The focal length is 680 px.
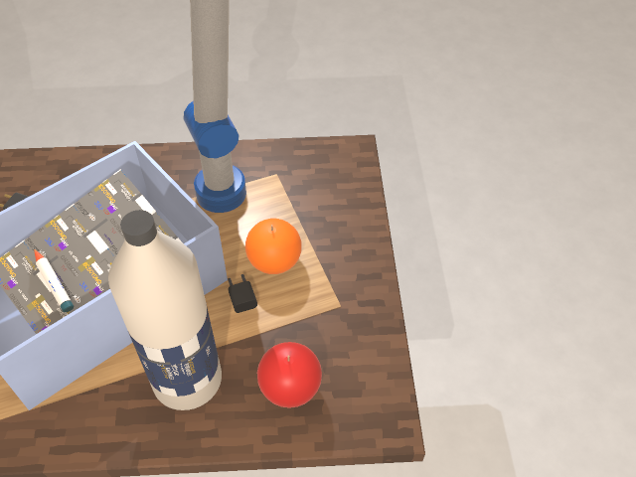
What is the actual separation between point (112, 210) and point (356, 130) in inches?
49.55

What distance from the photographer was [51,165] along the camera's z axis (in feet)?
3.566

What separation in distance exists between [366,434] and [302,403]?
0.085 m

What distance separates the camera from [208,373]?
2.623ft

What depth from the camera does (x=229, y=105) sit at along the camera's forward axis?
6.947 feet

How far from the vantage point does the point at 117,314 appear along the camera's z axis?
83.3cm

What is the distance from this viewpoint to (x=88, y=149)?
3.639 feet

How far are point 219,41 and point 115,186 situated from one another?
9.40 inches

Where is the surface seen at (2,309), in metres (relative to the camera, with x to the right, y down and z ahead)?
(-0.426, 0.096, 0.918)

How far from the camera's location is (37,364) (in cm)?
78.8

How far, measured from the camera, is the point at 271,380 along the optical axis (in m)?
0.795

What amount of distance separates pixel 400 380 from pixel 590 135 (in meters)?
1.457

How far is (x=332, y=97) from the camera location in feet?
7.028

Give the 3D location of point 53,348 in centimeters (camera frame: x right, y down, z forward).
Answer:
(-30.8, 12.8, 79.0)

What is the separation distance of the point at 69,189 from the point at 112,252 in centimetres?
12.2

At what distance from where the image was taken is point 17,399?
842 mm

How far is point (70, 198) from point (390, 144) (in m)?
1.239

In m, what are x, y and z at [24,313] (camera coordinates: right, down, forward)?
(-0.365, 0.093, 0.845)
